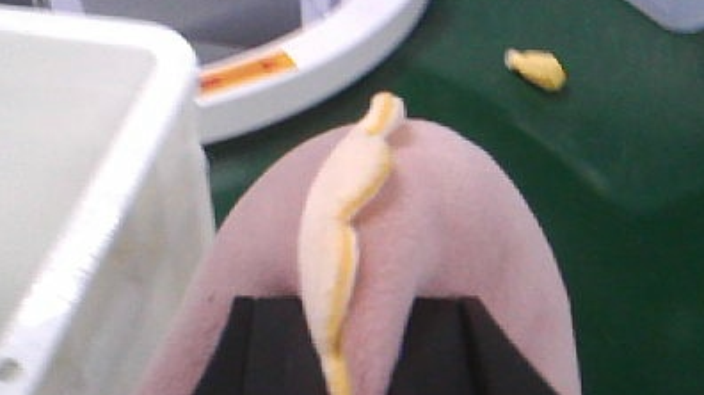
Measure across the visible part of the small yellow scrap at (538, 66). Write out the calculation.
True size ≈ 5.3 cm
Edges: (505, 50), (566, 80)
Size in the image = √((566 − 505)² + (80 − 50)²) = 68 px
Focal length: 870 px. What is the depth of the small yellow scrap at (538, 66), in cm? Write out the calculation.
Depth = focal length × true size ÷ size in the image = 870 × 5.3 ÷ 68 = 67.8 cm
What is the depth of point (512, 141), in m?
0.62
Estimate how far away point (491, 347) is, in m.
0.10
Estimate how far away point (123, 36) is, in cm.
32.2
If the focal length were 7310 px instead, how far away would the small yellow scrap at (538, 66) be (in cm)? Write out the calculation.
Depth = focal length × true size ÷ size in the image = 7310 × 5.3 ÷ 68 = 569.8 cm
